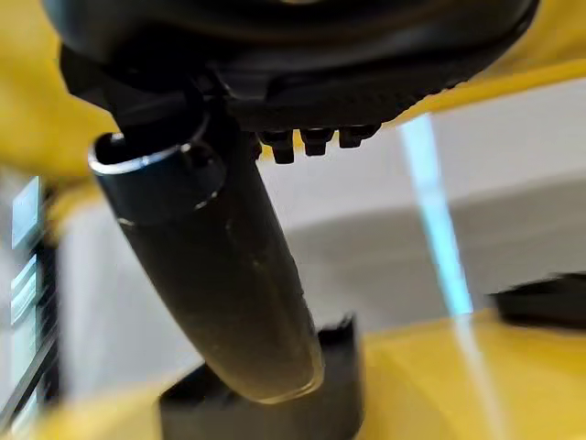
So how far away from us is the point at <200, 79> in this picture, in centimeters? Roughly is fine. Leave out the unit. 5
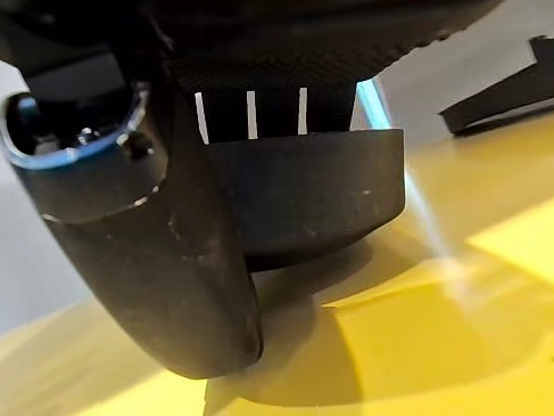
So how far away from us is the point at <524, 373> in this picture, in centimeters? Roughly is fine. Leave out the unit. 8
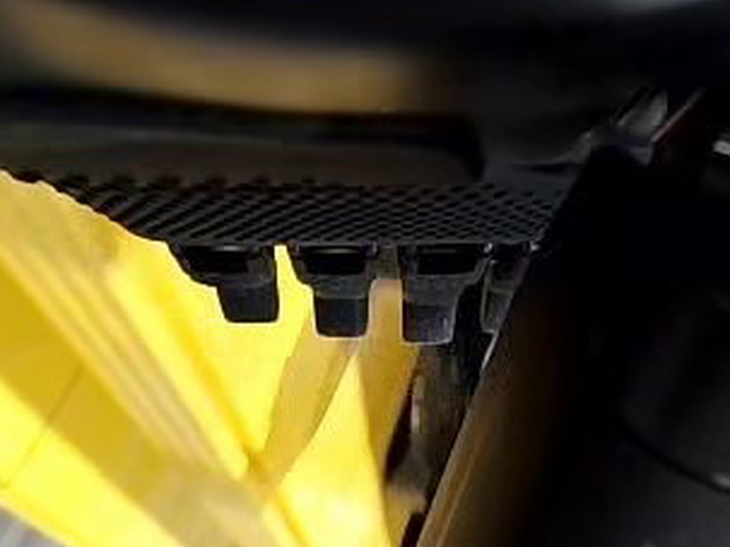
So how far away from us is the point at <552, 422> in this picture, in centimeters? Roughly is fine. Leave out the unit. 6
